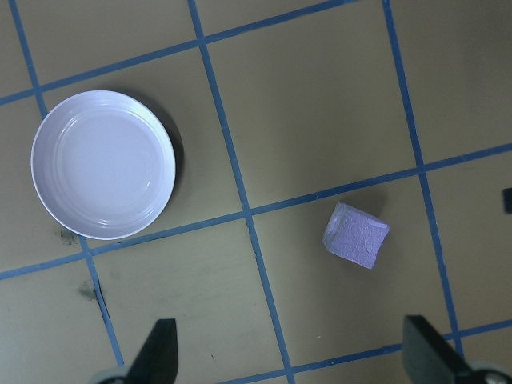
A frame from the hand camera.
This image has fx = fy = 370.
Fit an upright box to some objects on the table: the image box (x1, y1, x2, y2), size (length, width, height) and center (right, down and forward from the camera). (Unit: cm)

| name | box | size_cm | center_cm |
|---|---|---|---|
| white plate | [31, 90, 175, 239] | [19.2, 19.2, 2.4] | [-20.6, -3.5, 50.8] |

